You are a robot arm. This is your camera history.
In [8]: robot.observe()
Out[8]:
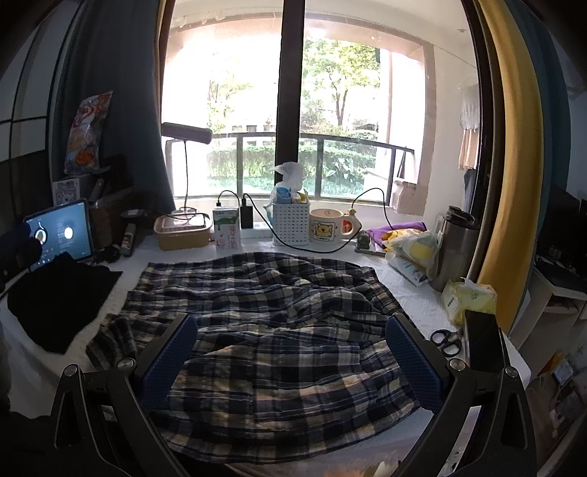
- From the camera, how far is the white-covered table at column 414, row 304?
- The white-covered table at column 414, row 304 appears at a camera distance of 381 mm.
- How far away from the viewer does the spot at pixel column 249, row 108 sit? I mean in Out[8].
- The scene depth at the spot at pixel column 249, row 108 is 1743 mm.
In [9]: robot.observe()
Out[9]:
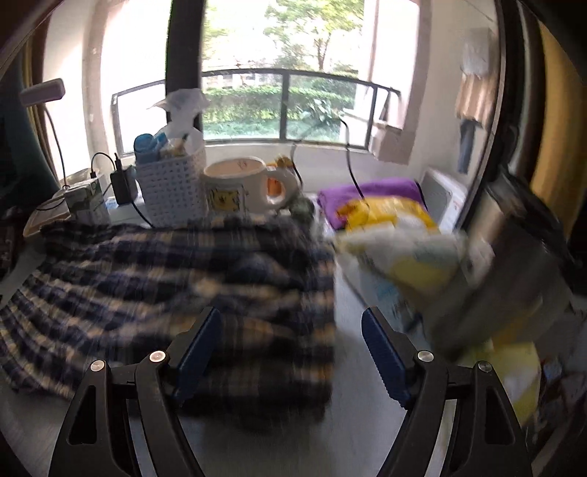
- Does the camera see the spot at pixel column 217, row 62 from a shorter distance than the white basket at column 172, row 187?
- no
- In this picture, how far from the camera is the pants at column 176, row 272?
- From where the picture was taken, the pants at column 176, row 272 are about 205 mm away.
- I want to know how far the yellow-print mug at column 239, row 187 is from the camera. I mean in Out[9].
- The image puts the yellow-print mug at column 239, row 187 at a depth of 301 mm.
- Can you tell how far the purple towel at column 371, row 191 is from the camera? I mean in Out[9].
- The purple towel at column 371, row 191 sits 376 mm from the camera.
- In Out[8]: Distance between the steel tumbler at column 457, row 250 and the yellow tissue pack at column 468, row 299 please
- From the steel tumbler at column 457, row 250 to the yellow tissue pack at column 468, row 299 it is 100 mm.
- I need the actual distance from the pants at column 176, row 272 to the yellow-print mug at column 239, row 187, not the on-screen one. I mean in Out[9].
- The vector from the pants at column 176, row 272 to the yellow-print mug at column 239, row 187 has a length of 152 mm.
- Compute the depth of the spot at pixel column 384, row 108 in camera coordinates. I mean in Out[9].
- The z-distance from the camera to the spot at pixel column 384, row 108 is 1604 mm.
